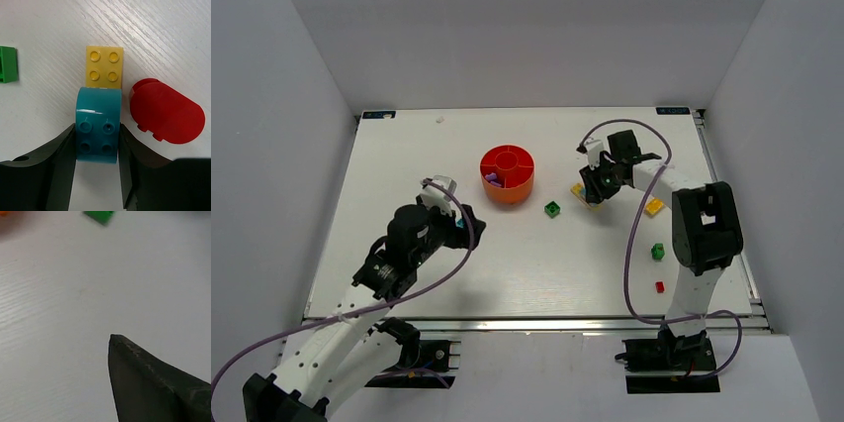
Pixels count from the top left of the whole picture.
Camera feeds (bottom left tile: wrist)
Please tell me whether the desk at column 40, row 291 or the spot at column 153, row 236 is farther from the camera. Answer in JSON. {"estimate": "spot at column 153, row 236"}
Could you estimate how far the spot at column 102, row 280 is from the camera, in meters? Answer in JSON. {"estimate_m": 0.387}
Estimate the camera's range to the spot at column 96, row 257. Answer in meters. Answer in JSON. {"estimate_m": 0.392}
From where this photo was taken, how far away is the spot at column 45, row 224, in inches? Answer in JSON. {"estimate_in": 14.8}
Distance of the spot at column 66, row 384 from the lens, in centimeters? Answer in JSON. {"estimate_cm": 34.0}
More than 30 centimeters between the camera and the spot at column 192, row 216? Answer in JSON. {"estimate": true}
